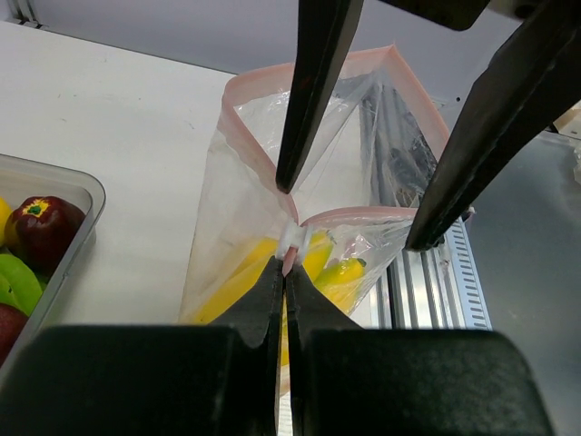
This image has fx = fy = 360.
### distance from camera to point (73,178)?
Close to 14.9 inches.

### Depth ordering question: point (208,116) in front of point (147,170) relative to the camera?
no

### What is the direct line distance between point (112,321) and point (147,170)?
It's about 8.9 inches.

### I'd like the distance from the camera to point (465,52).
Approximately 27.8 inches.

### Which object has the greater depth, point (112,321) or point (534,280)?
Point (534,280) is farther.

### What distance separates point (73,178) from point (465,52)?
roughly 28.9 inches

